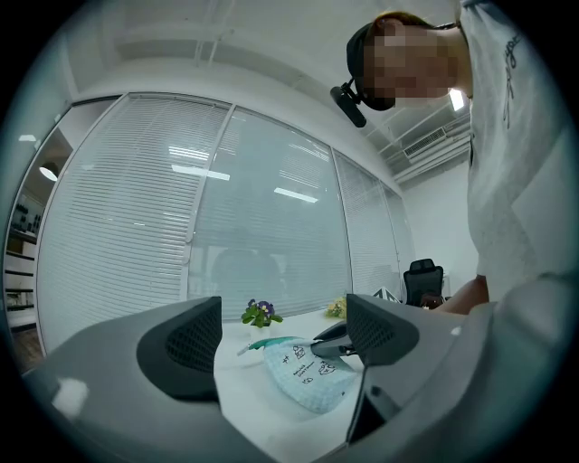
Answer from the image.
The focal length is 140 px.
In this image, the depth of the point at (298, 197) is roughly 0.932 m.
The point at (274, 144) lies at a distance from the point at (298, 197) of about 0.490 m.
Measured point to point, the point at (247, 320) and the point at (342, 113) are 2.973 m apart.
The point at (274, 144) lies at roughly 0.971 m from the camera.
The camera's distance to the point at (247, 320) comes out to 0.380 m.
